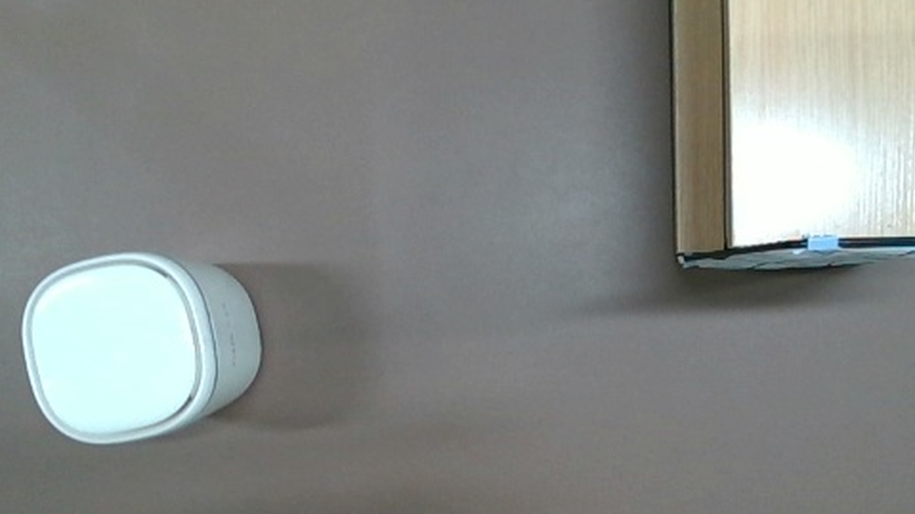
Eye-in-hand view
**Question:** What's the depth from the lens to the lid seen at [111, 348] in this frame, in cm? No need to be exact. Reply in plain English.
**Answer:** Relative to the camera, the lid seen at [111, 348] sits at a depth of 51 centimeters.

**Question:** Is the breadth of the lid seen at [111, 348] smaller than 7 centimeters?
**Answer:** No.

